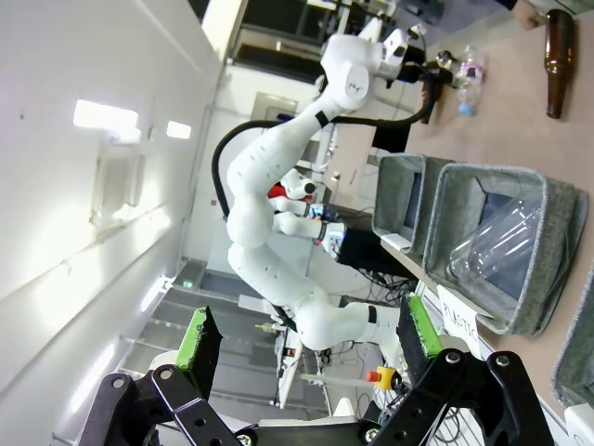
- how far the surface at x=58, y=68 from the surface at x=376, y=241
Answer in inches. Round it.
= 87
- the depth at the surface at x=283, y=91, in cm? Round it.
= 539
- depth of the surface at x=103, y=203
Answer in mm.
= 2562
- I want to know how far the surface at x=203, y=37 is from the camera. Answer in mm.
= 3957
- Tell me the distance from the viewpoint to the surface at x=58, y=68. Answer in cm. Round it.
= 152
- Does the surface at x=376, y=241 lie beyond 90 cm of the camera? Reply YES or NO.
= YES.
